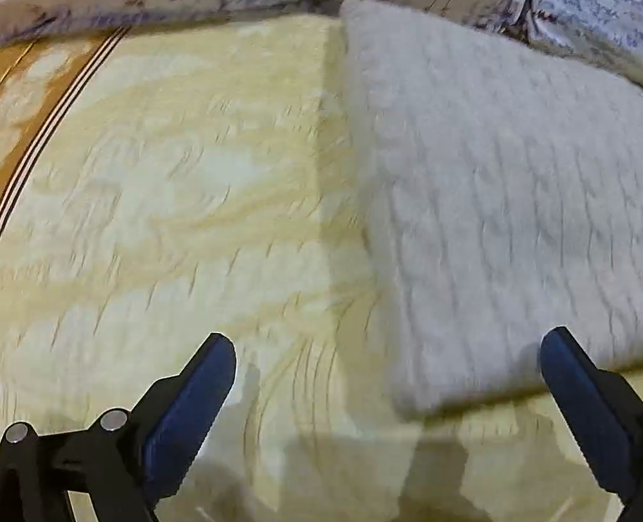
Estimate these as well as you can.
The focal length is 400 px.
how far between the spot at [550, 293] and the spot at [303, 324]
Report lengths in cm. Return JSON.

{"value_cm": 8.8}

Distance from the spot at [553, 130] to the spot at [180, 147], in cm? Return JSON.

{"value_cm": 17.4}

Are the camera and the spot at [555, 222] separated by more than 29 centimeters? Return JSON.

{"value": false}

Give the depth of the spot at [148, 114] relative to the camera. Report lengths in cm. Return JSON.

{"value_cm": 19.8}

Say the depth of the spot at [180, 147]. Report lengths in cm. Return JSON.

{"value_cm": 18.2}

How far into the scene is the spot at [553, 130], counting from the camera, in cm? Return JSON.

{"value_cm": 14.3}

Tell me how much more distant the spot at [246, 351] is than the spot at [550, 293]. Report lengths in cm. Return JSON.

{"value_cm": 2.0}

